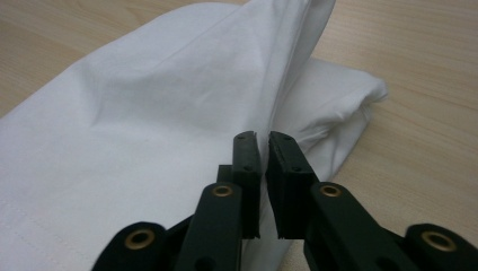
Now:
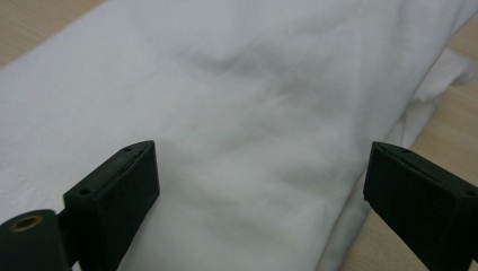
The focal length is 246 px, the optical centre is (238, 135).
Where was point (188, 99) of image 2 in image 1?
[142, 143]
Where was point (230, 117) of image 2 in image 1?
[178, 158]
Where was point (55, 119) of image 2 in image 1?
[21, 166]
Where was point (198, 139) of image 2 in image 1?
[146, 180]
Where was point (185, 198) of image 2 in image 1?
hidden
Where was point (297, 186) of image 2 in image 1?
hidden
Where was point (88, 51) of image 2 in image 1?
[60, 104]
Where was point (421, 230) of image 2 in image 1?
on the gripper
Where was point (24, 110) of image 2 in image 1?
out of view
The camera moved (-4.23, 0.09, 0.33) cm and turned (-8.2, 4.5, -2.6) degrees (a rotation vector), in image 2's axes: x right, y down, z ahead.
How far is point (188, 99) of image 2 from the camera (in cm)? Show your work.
Same point in image 1: (142, 143)
Lens distortion: small
With the camera's turn undone = (142, 143) rotated by (8.2, -4.5, 2.6) degrees = (119, 102)
Disparity in x = 119 - 188 = -69 px
Pixels from centre = 119 - 238 = -119 px
Depth = (focal length × move right - pixels from centre × move ahead) / disparity = (246 × (-4.23) - (-119) × 0.33) / (-69) = (-1040.58 - (-39.27)) / (-69) = -1001.31 / (-69) = 14.5 cm
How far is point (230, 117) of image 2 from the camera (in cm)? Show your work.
Same point in image 1: (178, 158)
Lens distortion: small
With the camera's turn undone = (178, 158) rotated by (8.2, -4.5, 2.6) degrees = (157, 120)
Disparity in x = 157 - 230 = -73 px
Pixels from centre = 157 - 238 = -81 px
Depth = (focal length × move right - pixels from centre × move ahead) / disparity = (246 × (-4.23) - (-81) × 0.33) / (-73) = (-1040.58 - (-26.73)) / (-73) = -1013.85 / (-73) = 13.9 cm
